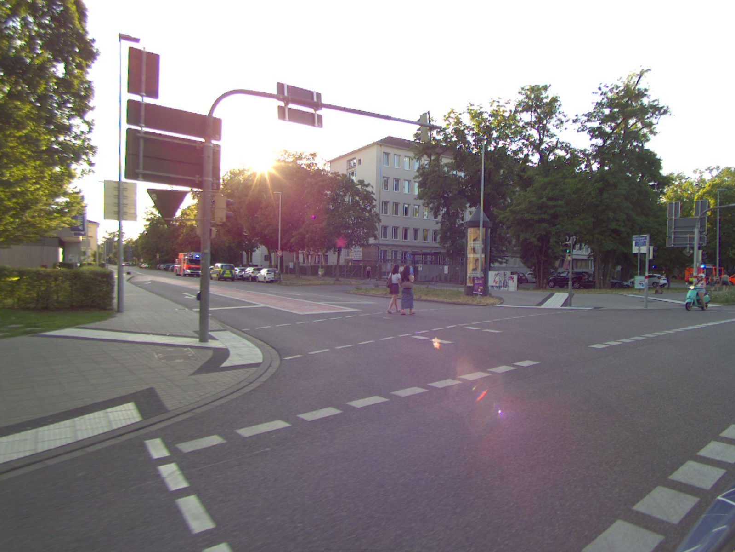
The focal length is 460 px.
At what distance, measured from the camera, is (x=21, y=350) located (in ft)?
25.5

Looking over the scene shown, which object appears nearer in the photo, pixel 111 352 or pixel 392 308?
pixel 111 352

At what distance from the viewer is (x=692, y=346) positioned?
9132mm

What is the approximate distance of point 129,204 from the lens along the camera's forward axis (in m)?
14.9

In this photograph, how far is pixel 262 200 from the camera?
53687 mm

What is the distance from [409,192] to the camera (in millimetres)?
63728

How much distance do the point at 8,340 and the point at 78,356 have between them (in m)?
2.29

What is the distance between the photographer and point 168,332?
1057 centimetres

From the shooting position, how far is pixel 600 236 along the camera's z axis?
36.9 metres

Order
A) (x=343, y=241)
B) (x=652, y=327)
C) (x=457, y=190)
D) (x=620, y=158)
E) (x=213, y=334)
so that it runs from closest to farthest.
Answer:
(x=213, y=334) < (x=652, y=327) < (x=620, y=158) < (x=343, y=241) < (x=457, y=190)

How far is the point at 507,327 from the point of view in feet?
39.0

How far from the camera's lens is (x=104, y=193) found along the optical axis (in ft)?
47.8

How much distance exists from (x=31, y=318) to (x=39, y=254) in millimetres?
38680

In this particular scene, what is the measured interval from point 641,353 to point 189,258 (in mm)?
61729

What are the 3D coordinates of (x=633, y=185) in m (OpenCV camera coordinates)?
(20.78, -6.83, 35.60)

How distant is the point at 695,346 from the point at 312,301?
1401 cm

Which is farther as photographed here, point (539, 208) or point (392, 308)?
point (539, 208)

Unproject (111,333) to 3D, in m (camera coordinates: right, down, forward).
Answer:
(-5.50, 1.19, 9.82)

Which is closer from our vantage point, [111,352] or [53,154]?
[111,352]

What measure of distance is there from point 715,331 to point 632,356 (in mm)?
5487

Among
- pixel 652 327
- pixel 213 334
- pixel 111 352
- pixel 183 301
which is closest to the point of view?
pixel 111 352

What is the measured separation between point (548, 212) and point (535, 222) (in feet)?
4.06

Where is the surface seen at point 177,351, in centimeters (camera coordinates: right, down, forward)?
(-346, 131, 828)
